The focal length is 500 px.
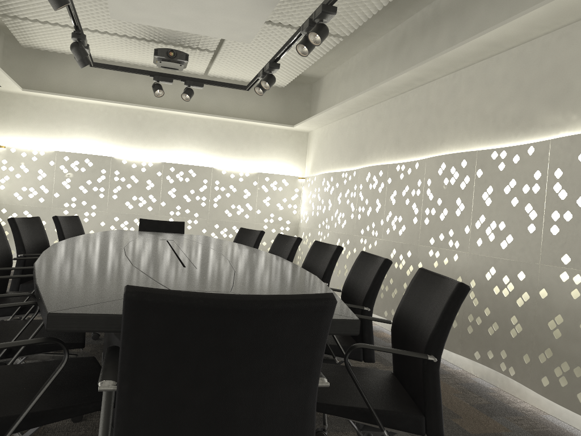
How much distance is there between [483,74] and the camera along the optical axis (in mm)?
3294

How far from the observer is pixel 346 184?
17.1ft

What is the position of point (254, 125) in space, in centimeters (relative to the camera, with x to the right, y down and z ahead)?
(-47, -120, 655)

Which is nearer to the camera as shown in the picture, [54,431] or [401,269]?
[54,431]

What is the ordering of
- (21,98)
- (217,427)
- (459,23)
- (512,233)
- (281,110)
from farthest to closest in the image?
(281,110) > (21,98) > (459,23) > (512,233) > (217,427)

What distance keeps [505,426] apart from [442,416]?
118cm

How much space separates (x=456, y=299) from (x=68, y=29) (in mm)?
4704

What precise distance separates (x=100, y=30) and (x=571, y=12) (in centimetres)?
399

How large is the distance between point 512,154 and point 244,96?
4.23m

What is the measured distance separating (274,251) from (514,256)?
167 centimetres

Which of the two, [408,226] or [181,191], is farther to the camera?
[181,191]

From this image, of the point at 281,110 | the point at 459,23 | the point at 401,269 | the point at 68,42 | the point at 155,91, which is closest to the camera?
the point at 459,23

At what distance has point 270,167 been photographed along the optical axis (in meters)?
6.63

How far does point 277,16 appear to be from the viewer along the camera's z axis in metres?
4.07

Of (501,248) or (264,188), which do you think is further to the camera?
(264,188)

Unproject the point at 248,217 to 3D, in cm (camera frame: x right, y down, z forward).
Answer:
(-54, 0, 641)

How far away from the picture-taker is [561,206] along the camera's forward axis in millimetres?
2511

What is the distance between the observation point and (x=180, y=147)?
6286mm

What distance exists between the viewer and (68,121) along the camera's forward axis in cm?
592

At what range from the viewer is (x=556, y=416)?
2529 mm

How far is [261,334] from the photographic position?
3.19 feet

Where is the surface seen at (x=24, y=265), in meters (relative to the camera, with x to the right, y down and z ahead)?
(-1.56, 0.28, 2.96)

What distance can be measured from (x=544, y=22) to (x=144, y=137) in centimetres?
470
